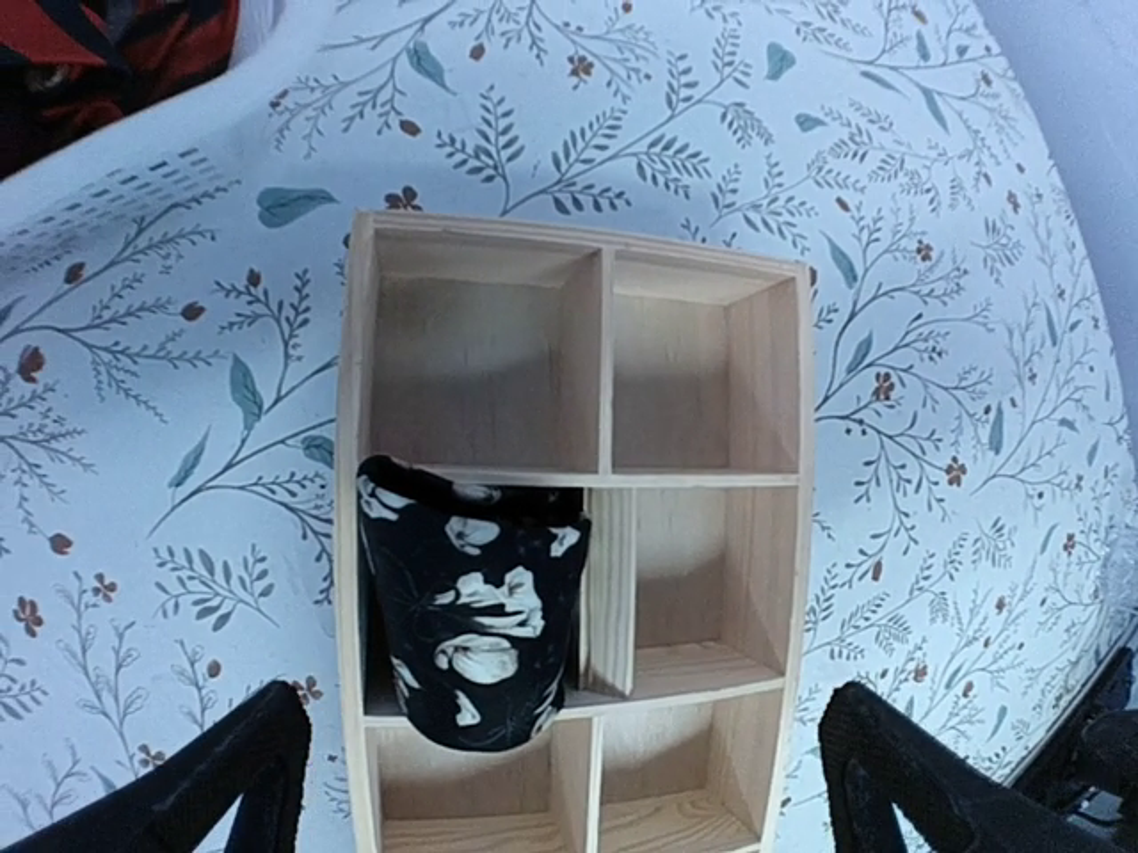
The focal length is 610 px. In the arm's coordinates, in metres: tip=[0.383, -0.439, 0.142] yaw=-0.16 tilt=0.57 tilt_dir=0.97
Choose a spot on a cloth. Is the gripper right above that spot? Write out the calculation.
Cloth: pixel (475, 564)
Where the gripper would land: (509, 639)
Error right in the picture ≈ -0.009 m
Error up in the picture ≈ 0.021 m
Picture right, in the arm's axes = (cos(yaw), sin(yaw)) = (cos(-0.16), sin(-0.16)) = (0.987, -0.159)
Picture up, in the arm's axes = (-sin(yaw), cos(yaw)) = (0.159, 0.987)
Move = error right * picture right + error up * picture up = -0.009 * (0.987, -0.159) + 0.021 * (0.159, 0.987) = (-0.006, 0.022) m
Goal = tip + move = (0.383, -0.439) + (-0.006, 0.022) = (0.377, -0.417) m
Distance to move = sqrt((-0.006)^2 + 0.022^2) = 0.023 m
Lined up (within 0.02 m)? 0.023 >= 0.02, so no
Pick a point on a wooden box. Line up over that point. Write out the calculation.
Wooden box: pixel (633, 372)
Where the gripper would land: (509, 639)
Error right in the picture ≈ 0.065 m
Error up in the picture ≈ 0.080 m
Picture right, in the arm's axes = (cos(yaw), sin(yaw)) = (cos(-0.16), sin(-0.16)) = (0.987, -0.159)
Picture up, in the arm's axes = (-sin(yaw), cos(yaw)) = (0.159, 0.987)
Move = error right * picture right + error up * picture up = 0.065 * (0.987, -0.159) + 0.080 * (0.159, 0.987) = (0.077, 0.069) m
Goal = tip + move = (0.383, -0.439) + (0.077, 0.069) = (0.460, -0.370) m
Distance to move = sqrt(0.077^2 + 0.069^2) = 0.103 m
Lined up before moving (within 0.02 m)? 0.103 >= 0.02, so no
